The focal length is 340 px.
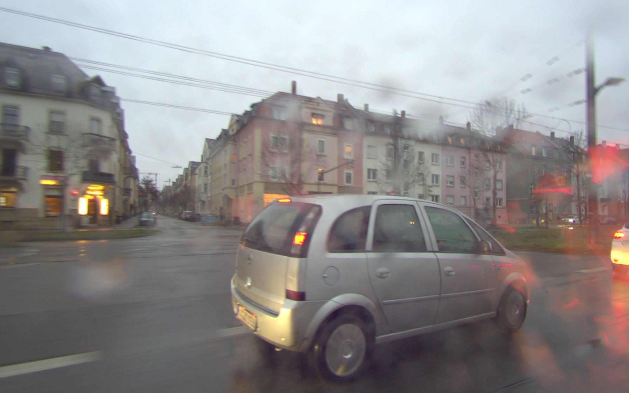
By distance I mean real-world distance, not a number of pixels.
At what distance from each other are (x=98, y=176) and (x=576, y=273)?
124ft

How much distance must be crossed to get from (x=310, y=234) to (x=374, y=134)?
47117mm

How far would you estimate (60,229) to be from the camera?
24757 mm

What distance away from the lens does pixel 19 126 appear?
103ft

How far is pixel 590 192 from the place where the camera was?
13334 millimetres

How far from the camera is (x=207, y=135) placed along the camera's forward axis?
7678 centimetres

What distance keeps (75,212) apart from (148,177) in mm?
30525

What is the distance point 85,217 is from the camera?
3330 centimetres

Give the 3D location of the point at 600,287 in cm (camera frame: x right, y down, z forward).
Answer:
(675, 206, 793)

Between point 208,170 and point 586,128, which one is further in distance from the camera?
point 208,170

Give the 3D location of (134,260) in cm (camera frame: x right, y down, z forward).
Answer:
(-444, 151, 855)

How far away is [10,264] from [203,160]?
6845cm

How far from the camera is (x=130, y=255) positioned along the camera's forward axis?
30.3ft

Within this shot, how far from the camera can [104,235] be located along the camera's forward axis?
24.3 meters

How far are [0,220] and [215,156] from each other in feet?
118

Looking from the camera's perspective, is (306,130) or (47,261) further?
(306,130)

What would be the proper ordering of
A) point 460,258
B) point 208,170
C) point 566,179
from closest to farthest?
point 460,258 < point 566,179 < point 208,170

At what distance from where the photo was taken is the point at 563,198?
1657 cm

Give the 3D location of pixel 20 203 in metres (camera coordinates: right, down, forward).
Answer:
(-26.16, 0.65, 31.15)

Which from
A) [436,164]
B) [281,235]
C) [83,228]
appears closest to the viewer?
[281,235]

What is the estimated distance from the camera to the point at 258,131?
134 feet

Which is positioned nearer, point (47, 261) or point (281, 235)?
point (281, 235)

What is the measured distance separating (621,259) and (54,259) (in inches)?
524
